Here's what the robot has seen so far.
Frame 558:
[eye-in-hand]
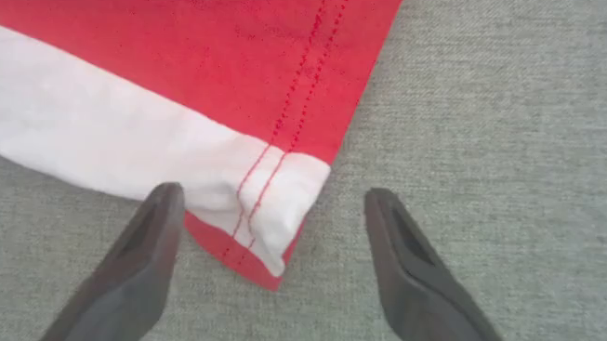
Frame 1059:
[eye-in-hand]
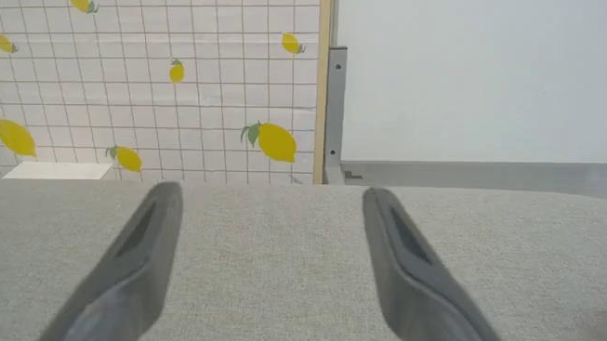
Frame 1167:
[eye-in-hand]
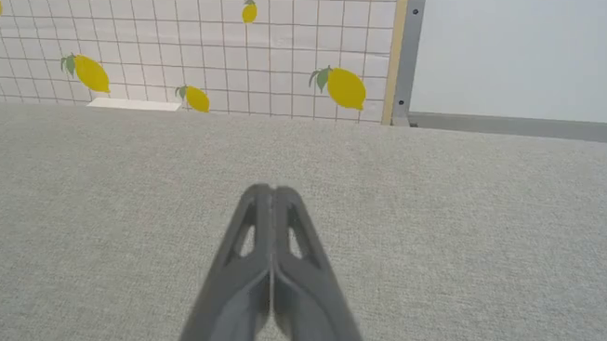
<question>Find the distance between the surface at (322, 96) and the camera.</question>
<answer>38.5 inches</answer>
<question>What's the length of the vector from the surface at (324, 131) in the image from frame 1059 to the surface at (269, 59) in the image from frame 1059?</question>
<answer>7.5 inches</answer>
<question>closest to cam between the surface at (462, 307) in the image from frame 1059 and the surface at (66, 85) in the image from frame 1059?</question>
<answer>The surface at (462, 307) in the image from frame 1059</answer>
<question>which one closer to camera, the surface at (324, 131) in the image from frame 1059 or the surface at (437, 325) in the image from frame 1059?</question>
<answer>The surface at (437, 325) in the image from frame 1059</answer>
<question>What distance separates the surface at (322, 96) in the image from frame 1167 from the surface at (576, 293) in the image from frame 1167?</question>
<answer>29.0 inches</answer>
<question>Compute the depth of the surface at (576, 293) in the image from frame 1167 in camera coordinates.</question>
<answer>11.4 inches</answer>
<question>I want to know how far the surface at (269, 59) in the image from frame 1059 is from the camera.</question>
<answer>35.2 inches</answer>
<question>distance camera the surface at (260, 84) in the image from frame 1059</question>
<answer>36.0 inches</answer>
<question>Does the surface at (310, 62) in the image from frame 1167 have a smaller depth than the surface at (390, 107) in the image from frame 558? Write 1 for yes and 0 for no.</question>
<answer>0</answer>
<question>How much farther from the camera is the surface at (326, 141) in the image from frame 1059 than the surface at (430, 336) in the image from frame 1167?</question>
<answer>29.8 inches</answer>
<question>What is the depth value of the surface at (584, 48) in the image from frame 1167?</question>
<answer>40.2 inches</answer>
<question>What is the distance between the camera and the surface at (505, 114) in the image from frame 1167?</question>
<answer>44.2 inches</answer>
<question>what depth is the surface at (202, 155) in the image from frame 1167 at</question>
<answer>16.0 inches</answer>
